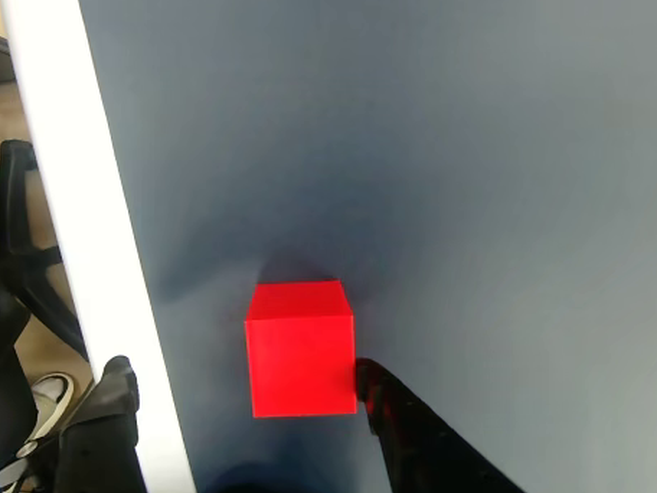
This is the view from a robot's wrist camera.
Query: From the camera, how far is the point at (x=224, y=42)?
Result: That's 11.3 centimetres.
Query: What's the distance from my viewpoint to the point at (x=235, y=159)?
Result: About 12.5 centimetres.
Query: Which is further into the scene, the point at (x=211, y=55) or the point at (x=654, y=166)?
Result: The point at (x=654, y=166).
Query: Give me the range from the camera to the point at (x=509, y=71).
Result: Its depth is about 12.6 centimetres.
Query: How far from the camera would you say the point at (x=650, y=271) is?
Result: Its depth is about 15.5 centimetres.
